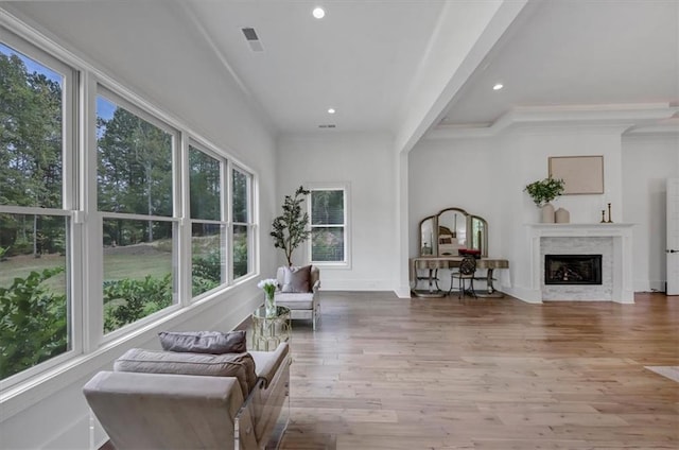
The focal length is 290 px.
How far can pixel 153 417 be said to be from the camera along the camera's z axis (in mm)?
1252

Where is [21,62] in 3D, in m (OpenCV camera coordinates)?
(-1.66, -0.85, 1.53)

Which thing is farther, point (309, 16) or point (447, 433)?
point (309, 16)

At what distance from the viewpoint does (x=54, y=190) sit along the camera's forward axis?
170 cm

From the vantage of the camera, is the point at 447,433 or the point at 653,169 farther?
the point at 653,169

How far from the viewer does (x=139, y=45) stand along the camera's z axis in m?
2.24

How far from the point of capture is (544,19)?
304 centimetres

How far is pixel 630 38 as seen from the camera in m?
3.41

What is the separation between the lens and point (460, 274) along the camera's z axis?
5926 mm

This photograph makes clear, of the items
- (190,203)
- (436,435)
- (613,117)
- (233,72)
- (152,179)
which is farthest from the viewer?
(613,117)

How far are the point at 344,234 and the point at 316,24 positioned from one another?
437cm

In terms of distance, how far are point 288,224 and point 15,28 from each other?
4930mm

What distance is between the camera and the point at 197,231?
3.40 metres

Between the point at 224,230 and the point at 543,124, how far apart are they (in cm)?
607

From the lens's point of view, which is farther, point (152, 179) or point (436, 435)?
point (152, 179)

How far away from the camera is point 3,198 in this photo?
1.44m

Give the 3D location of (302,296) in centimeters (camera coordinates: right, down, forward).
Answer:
(-53, 103, 420)

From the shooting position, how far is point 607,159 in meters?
5.67

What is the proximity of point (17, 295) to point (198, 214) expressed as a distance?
2.00 metres

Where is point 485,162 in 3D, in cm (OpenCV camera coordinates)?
(326, -139, 653)

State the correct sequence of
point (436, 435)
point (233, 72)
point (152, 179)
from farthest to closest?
point (233, 72)
point (152, 179)
point (436, 435)

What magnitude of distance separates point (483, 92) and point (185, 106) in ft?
14.5

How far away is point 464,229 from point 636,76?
3543 mm
